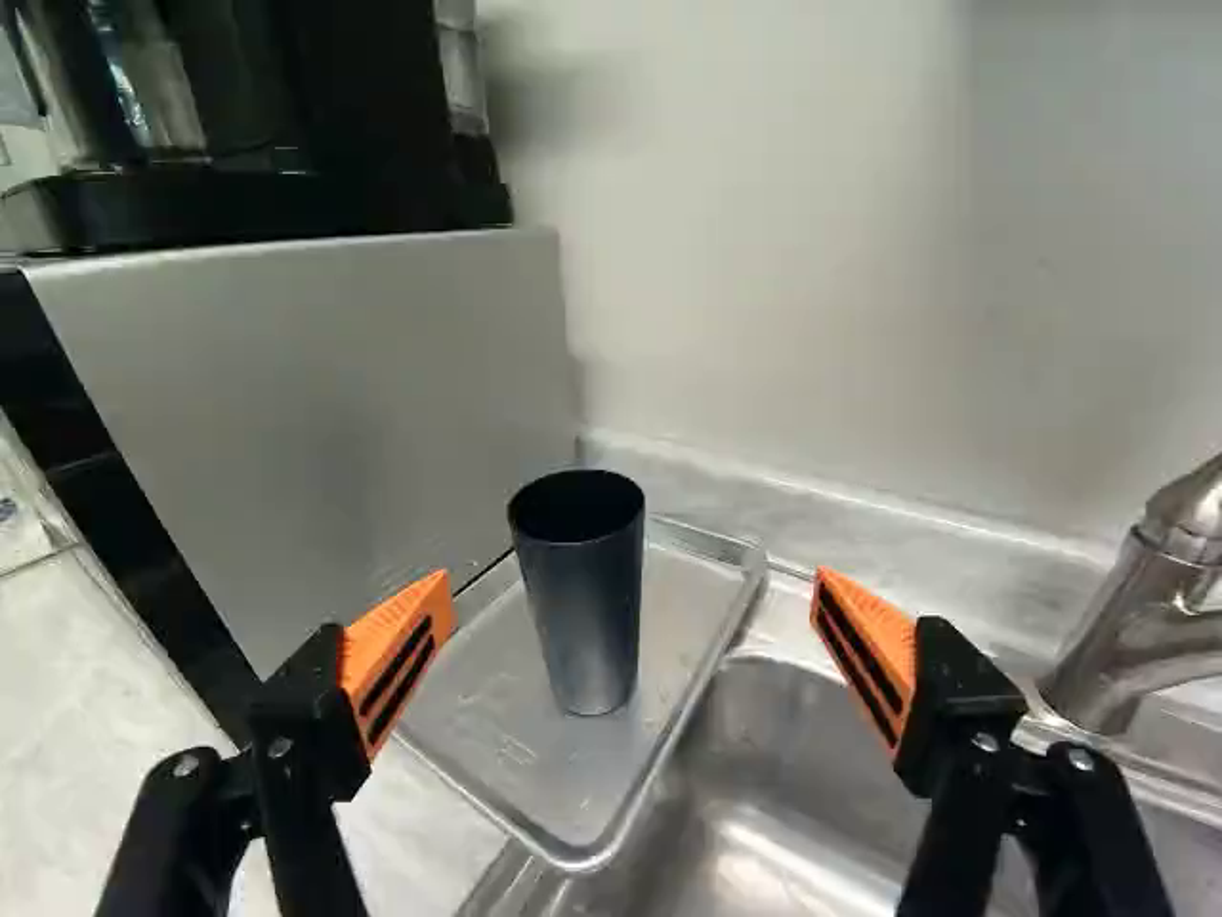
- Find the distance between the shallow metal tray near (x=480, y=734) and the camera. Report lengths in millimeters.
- Depth: 337 mm.
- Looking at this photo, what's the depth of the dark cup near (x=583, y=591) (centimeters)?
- Maybe 27.4 cm.
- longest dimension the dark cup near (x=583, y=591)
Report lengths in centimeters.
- around 18.4 cm
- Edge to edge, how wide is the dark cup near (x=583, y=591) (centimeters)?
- Best guess: 7.4 cm.
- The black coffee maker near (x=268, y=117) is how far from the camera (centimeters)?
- About 24.6 cm from the camera.
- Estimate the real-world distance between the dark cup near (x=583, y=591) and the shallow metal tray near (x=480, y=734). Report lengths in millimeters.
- Approximately 162 mm.
